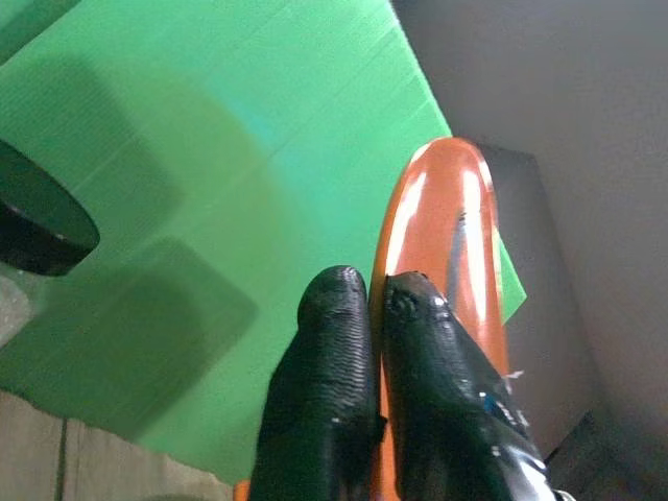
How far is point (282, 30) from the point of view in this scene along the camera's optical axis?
1.144ft

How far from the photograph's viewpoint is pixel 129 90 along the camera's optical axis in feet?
1.02

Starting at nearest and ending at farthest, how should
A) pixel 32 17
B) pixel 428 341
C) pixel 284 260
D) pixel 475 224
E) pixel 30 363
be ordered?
pixel 428 341, pixel 475 224, pixel 32 17, pixel 30 363, pixel 284 260

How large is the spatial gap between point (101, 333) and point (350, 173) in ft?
0.89

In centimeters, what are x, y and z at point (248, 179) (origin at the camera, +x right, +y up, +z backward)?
(-8.1, 6.4, -38.3)

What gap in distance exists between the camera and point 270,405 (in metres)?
0.06

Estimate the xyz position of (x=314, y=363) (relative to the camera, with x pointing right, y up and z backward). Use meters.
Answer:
(-0.004, -0.017, -0.063)

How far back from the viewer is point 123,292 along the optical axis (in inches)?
14.22

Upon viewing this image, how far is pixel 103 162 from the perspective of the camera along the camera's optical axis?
0.32 meters

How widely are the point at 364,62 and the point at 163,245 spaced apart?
247 mm

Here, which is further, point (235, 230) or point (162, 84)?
point (235, 230)

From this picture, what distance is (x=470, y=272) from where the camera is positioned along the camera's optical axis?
196 mm

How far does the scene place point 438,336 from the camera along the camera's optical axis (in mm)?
69

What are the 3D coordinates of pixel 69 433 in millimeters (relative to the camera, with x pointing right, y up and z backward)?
(-231, -157, -363)

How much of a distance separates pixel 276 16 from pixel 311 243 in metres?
0.21

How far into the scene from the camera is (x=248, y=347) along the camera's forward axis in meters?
0.45

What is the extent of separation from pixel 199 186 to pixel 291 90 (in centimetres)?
11.6

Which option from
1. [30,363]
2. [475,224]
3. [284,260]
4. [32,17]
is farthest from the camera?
[284,260]

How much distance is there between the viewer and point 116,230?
0.34 meters

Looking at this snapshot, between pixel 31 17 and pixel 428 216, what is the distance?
0.29 m

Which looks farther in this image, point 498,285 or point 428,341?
point 498,285

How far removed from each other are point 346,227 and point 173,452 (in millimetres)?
305
